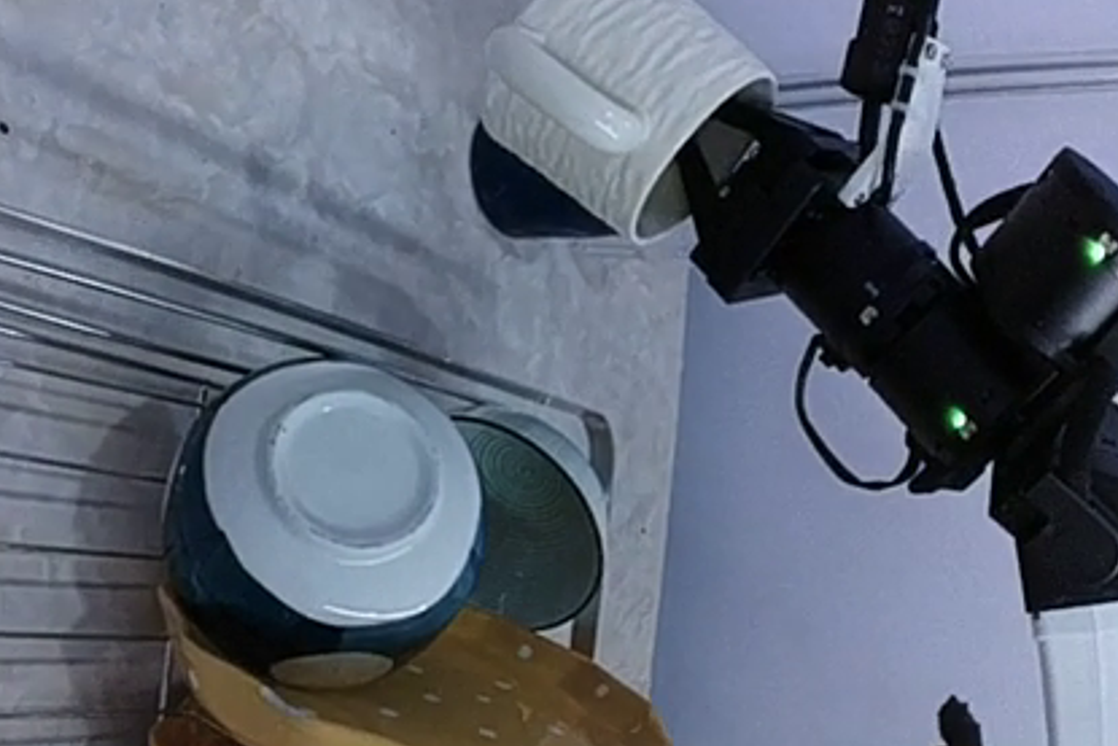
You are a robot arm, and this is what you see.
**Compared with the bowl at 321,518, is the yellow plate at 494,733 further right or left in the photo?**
Right

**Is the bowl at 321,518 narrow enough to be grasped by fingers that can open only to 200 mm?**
Yes

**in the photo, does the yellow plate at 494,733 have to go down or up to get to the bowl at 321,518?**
Up

